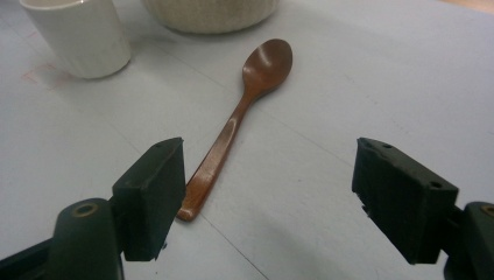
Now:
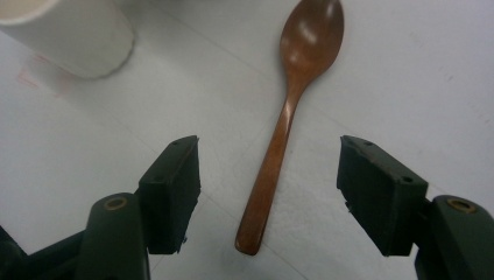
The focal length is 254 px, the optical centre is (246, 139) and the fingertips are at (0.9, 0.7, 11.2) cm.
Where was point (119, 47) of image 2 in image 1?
[116, 57]
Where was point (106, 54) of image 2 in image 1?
[105, 57]
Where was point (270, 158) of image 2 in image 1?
[218, 144]
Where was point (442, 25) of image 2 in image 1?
[367, 71]
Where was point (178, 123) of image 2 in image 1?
[150, 116]
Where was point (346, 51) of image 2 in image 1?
[295, 80]
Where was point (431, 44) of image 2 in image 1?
[360, 82]
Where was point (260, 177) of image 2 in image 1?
[208, 156]
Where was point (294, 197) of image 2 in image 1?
[238, 178]
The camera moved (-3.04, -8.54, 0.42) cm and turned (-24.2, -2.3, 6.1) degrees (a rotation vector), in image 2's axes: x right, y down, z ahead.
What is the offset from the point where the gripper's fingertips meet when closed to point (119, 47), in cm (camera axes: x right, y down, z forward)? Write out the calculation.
Match in image 1: (116, 57)
Lens distortion: small
Corrected for the turn = (116, 57) rotated by (24.2, 2.3, -6.1) degrees = (81, -66)
Disparity in y = -66 - 47 = -113 px
Pixels from centre = -66 - 139 = -205 px
Depth = (focal length · move down - pixels from centre · move ahead) / disparity = (254 · (-8.54) - (-205) · 0.42) / (-113) = (-2169.16 - (-86.1)) / (-113) = -2083.06 / (-113) = 18.4 cm
Right of the camera = (x - centre x) · depth / focal length = (119 - 246) · 18.4 / 254 = -9.2 cm
Down from the camera = (y - centre y) · depth / focal length = (47 - 139) · 18.4 / 254 = -6.7 cm
From the fingertips = (right, down, depth) - fingertips = (-9.2, -6.7, 18.4) - (0.9, 0.7, 11.2) = (-10.1, -7.4, 7.2) cm
Between the fingers? no
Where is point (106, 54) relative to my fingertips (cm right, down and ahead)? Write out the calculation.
Match in image 1: (105, 57)
Lens distortion: small
Corrected for the turn = (105, 57) rotated by (24.2, 2.3, -6.1) degrees = (68, -64)
Disparity in y = -64 - 54 = -118 px
Pixels from centre = -64 - 139 = -203 px
Depth = (focal length · move down - pixels from centre · move ahead) / disparity = (254 · (-8.54) - (-203) · 0.42) / (-118) = (-2169.16 - (-85.26)) / (-118) = -2083.9 / (-118) = 17.7 cm
Right of the camera = (x - centre x) · depth / focal length = (106 - 246) · 17.7 / 254 = -9.8 cm
Down from the camera = (y - centre y) · depth / focal length = (54 - 139) · 17.7 / 254 = -5.9 cm
From the fingertips = (right, down, depth) - fingertips = (-9.8, -5.9, 17.7) - (0.9, 0.7, 11.2) = (-10.7, -6.6, 6.5) cm
Between the fingers? no
